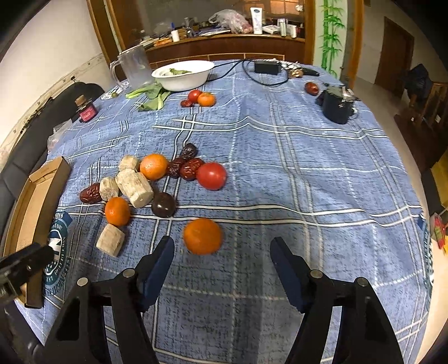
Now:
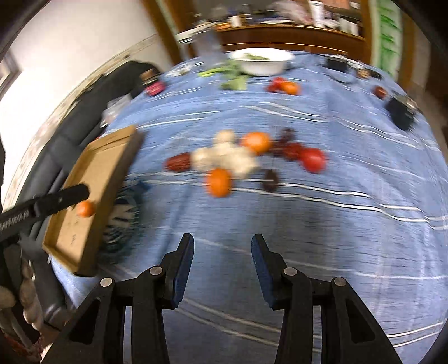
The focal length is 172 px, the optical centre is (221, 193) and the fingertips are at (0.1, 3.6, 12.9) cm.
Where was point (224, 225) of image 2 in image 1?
[124, 255]
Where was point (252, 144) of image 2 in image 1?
[147, 168]
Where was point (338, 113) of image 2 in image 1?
[254, 118]
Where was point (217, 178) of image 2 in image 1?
[112, 208]
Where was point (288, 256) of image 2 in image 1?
[188, 284]
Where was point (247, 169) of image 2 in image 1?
[139, 196]
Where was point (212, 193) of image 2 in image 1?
[110, 224]
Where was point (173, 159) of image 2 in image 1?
[87, 190]
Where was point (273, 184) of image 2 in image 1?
[166, 208]
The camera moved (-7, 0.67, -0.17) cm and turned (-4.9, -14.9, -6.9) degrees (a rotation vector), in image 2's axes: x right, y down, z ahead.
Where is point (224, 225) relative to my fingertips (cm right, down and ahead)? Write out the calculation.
Same point in image 1: (124, 255)
Lens distortion: too large to triangulate
Depth by eye ≈ 18.8 cm
Right of the camera = (x - centre x) × depth / focal length = (224 - 221) × 18.8 / 172 = 0.3 cm
Down from the camera = (y - centre y) × depth / focal length = (225 - 193) × 18.8 / 172 = 3.5 cm
From the fingertips = (right, down, depth) - fingertips = (0.3, 3.5, 18.8) - (0.1, 3.6, 12.9) = (0.2, -0.1, 5.9) cm
Between the fingers? no
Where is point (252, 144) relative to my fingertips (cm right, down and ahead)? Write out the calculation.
Same point in image 1: (147, 168)
Lens distortion: too large to triangulate
Depth by eye ≈ 20.2 cm
Right of the camera ≈ 3.8 cm
Down from the camera ≈ -5.9 cm
From the fingertips = (right, down, depth) - fingertips = (3.8, -5.9, 20.2) - (0.1, 3.6, 12.9) = (3.7, -9.5, 7.3) cm
Between the fingers? no
